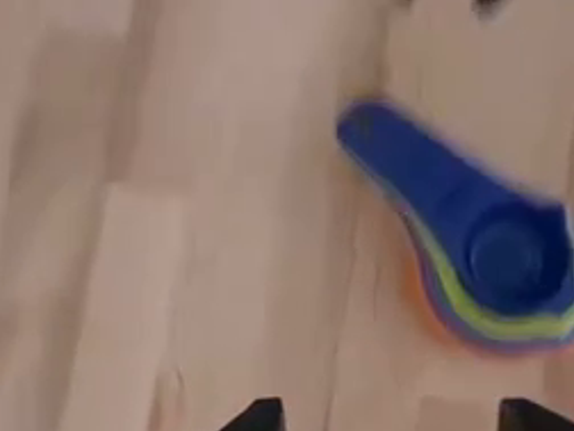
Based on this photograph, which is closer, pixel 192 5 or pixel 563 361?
pixel 563 361

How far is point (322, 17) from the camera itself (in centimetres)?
41.8

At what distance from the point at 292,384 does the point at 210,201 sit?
0.105 m

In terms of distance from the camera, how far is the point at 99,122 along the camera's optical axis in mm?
401

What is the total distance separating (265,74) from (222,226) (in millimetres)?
87

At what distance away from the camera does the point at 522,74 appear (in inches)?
16.45

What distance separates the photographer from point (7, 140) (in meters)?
0.397

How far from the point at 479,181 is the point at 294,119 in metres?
0.117

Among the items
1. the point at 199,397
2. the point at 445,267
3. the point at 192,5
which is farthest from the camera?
the point at 192,5

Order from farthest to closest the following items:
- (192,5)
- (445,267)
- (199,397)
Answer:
(192,5) → (199,397) → (445,267)

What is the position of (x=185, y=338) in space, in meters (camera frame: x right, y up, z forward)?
(-0.052, -0.064, 0.382)

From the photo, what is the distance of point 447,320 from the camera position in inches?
13.16

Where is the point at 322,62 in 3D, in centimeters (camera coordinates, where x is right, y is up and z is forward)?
(2.0, 8.2, 41.4)

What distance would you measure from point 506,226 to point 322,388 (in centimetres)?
12.7

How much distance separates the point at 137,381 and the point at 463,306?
6.70 inches

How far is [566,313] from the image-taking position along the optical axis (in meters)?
0.321

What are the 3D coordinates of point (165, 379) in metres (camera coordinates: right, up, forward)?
(-0.062, -0.085, 0.377)

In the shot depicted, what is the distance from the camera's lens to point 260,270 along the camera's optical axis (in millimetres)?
390

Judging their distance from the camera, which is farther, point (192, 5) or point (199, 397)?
point (192, 5)

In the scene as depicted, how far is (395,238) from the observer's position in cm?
39.7

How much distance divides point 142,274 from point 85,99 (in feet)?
0.321

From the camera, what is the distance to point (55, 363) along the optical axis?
14.82 inches
